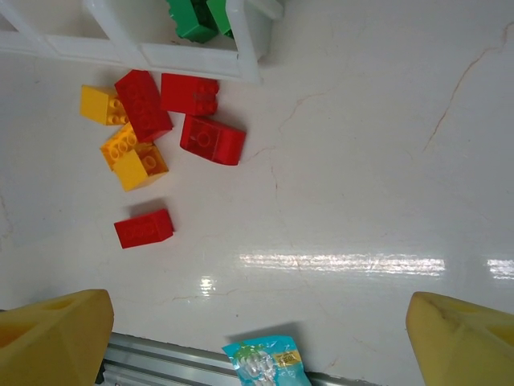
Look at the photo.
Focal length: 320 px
left or right: which way does the snack packet go to reach the red sloped lego at x=138, y=92? left
When the red sloped lego at x=138, y=92 is moved to the snack packet, is the motion up or down in the image? down
